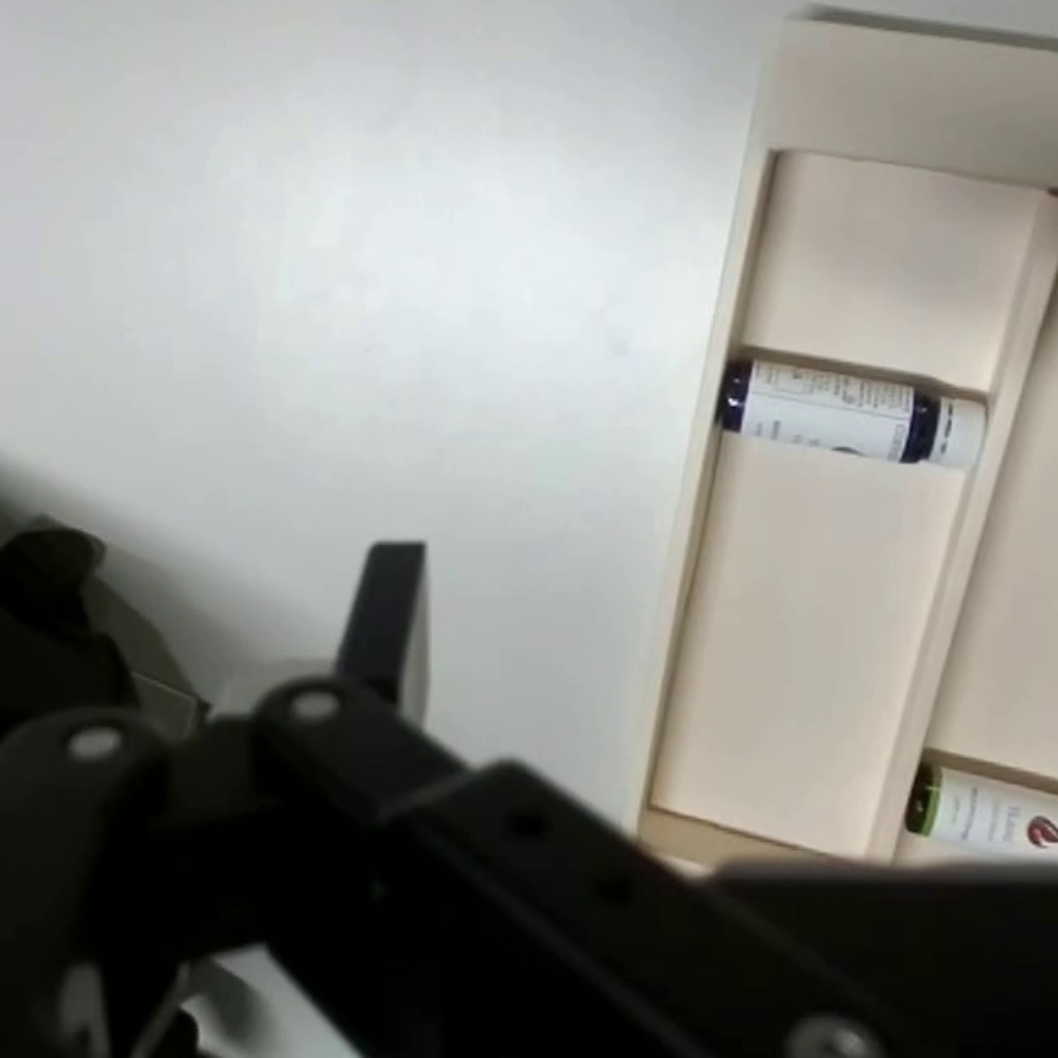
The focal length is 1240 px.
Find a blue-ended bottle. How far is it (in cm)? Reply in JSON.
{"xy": [831, 410], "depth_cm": 38.3}
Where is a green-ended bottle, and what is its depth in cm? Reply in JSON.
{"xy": [1041, 825], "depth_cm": 40.7}
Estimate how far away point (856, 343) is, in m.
0.395
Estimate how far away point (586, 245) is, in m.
0.408
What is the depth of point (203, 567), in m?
0.481
